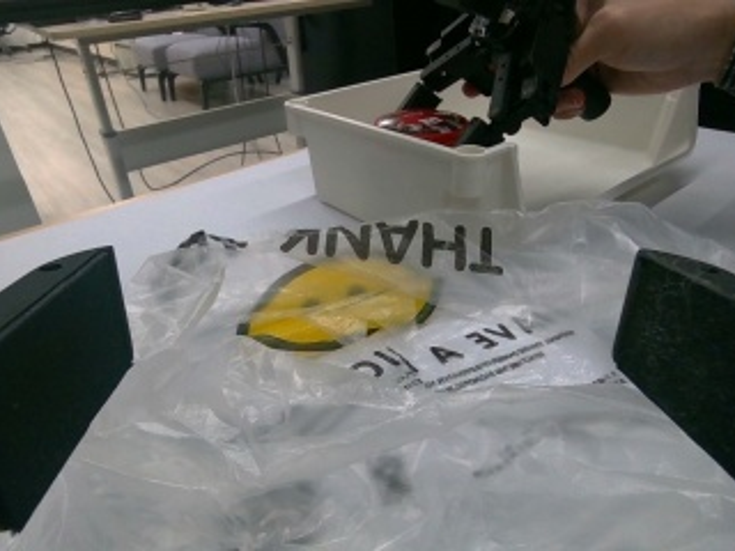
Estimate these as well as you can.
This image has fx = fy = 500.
**What's the camera depth reading for the point at (570, 290)?
[1] 904 mm
[2] 282 mm
[3] 505 mm**
2

**what depth is the point at (242, 281) at
[1] 173 mm
[2] 266 mm
[3] 112 mm**
2

**Tell me how far into the scene the point at (182, 60) sits, measured from the camera.
[1] 2657 mm
[2] 1523 mm**
1

**Guess how far the point at (561, 235) is from the lens.
[1] 281 mm
[2] 505 mm**
1

**The point at (60, 150) — depth?
[1] 1646 mm
[2] 6334 mm
[3] 2579 mm
[4] 4042 mm**
3

**Is the point at (51, 350) or is the point at (582, 253) the farther one from the camera?
[1] the point at (582, 253)
[2] the point at (51, 350)**
1

